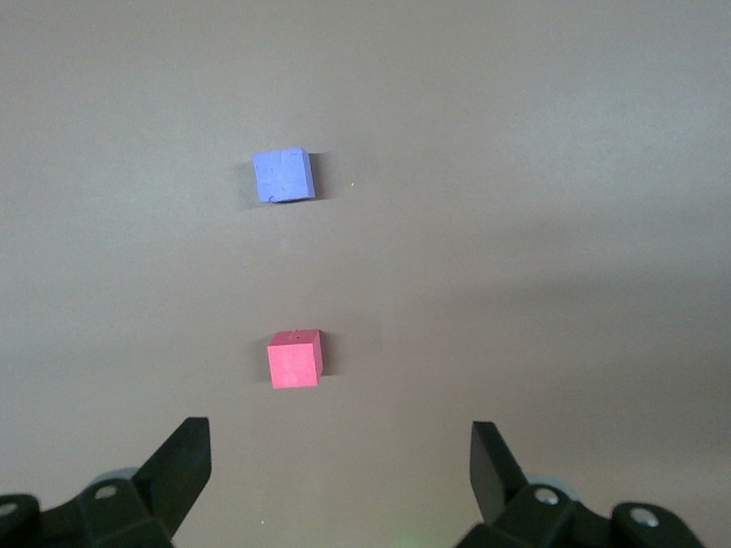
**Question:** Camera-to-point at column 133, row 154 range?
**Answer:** Somewhere near 590 mm.

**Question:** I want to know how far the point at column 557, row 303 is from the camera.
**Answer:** The point at column 557, row 303 sits about 616 mm away.

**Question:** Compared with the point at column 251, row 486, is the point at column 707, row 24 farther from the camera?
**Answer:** Nope.

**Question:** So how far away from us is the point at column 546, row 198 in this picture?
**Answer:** Around 591 mm.

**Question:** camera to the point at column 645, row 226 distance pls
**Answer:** 595 mm, roughly.

